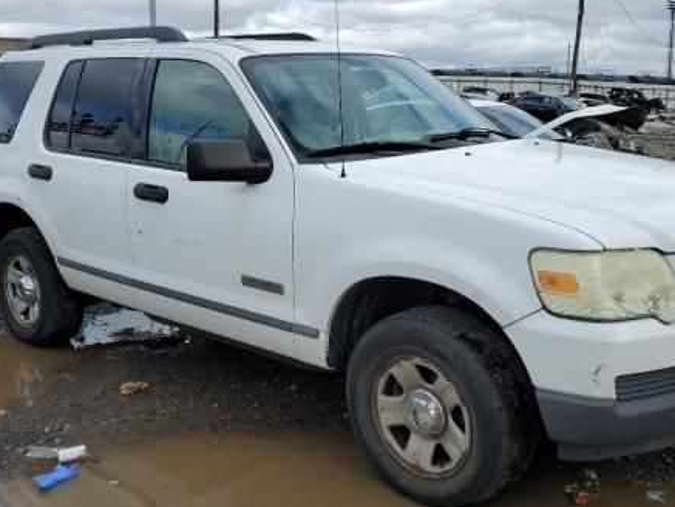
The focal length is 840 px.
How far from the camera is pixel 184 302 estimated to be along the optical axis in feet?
13.9

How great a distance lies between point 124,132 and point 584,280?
9.09 feet

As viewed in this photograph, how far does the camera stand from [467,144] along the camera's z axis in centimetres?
410

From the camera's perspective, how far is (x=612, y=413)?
283 cm

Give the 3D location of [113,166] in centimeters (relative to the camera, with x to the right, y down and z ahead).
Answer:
(-121, -47, 459)

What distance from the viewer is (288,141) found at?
148 inches

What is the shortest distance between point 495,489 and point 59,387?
2868 millimetres

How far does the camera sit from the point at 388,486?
11.7 feet

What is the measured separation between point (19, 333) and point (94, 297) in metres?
0.74

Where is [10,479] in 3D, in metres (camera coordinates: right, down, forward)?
(-1.47, 1.02, 3.85)

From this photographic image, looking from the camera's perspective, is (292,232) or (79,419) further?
(79,419)

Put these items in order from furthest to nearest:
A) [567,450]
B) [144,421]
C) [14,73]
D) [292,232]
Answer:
[14,73] > [144,421] > [292,232] > [567,450]

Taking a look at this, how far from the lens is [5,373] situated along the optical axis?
5235mm

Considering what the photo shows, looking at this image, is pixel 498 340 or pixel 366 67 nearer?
pixel 498 340

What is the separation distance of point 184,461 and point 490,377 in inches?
65.4

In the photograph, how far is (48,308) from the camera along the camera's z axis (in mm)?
5331

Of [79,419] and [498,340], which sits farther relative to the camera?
[79,419]

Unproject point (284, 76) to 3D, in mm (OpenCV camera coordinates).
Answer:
(-251, -853, 4065)

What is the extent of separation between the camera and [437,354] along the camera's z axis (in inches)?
124

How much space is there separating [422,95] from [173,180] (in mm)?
1399

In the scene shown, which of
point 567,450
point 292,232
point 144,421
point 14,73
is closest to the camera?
point 567,450

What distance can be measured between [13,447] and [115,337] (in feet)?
5.74

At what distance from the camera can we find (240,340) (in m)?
4.06
